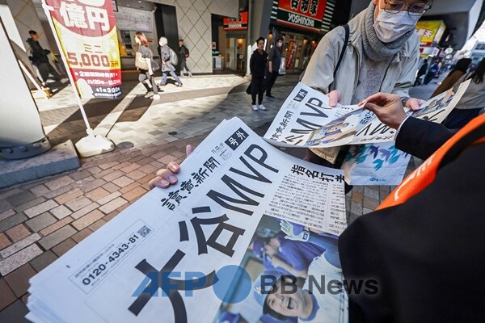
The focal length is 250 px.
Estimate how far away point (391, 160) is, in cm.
82.0
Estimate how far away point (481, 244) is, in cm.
28.6
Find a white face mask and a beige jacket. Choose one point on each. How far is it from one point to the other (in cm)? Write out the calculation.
White face mask: pixel (394, 25), depth ≈ 81.6 cm
Beige jacket: pixel (352, 69), depth ≈ 89.2 cm
Difference in the image plane ≈ 15.7 cm
Depth difference = 89.2 - 81.6 = 7.6 cm
Straight-line distance = √(difference in the image plane² + depth difference²) = √(15.7² + 7.6²) = 17.4 cm
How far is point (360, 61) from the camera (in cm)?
88.2
